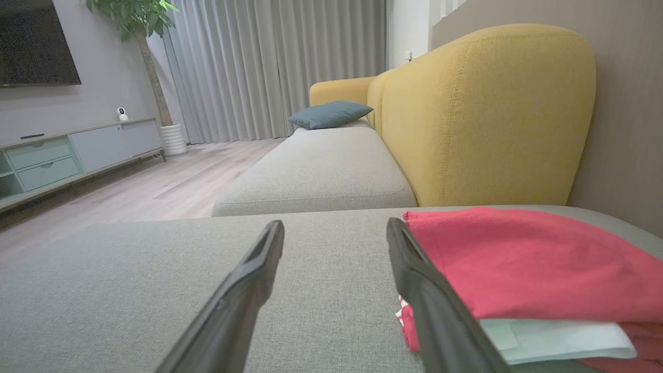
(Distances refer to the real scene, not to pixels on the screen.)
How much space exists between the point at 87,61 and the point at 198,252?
331.2 cm

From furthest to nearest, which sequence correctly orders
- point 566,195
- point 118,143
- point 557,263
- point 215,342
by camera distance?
point 118,143 → point 566,195 → point 557,263 → point 215,342

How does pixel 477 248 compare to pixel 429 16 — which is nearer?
pixel 477 248

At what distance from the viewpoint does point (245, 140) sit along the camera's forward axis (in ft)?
12.688

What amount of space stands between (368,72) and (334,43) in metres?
0.570

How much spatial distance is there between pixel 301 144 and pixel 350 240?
858 millimetres

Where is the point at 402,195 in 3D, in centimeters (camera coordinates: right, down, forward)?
(18.3, -3.1, 66.0)

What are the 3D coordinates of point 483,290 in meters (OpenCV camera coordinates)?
(0.117, 0.064, 0.195)

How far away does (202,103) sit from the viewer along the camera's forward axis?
371.6cm

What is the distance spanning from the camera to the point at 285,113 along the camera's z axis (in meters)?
3.690

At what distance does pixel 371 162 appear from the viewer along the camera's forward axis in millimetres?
825

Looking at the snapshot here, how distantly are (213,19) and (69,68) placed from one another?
1.849 meters

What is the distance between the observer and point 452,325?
0.203 feet

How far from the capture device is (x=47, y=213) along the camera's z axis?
67.30 inches

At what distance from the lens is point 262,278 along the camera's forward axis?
8.4 cm

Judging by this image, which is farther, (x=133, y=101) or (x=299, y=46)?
(x=299, y=46)

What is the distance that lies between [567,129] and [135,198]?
2333mm

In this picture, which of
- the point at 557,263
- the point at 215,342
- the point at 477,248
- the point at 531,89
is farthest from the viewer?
the point at 531,89

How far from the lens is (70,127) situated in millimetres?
2208

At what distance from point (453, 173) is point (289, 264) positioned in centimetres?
41.9

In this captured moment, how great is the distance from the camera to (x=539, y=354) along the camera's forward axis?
0.170 meters

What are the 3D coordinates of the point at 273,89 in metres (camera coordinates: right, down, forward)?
(-0.815, -1.647, 3.570)
